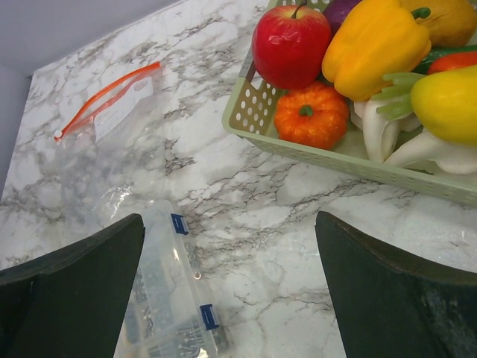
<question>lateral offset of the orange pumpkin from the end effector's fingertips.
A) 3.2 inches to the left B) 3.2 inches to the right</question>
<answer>B</answer>
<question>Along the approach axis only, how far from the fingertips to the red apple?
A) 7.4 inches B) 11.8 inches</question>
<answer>A</answer>
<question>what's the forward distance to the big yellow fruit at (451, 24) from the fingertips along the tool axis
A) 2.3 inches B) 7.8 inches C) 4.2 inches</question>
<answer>B</answer>
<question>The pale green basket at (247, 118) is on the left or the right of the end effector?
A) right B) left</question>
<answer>A</answer>
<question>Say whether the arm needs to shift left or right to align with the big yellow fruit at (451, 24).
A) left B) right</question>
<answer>B</answer>
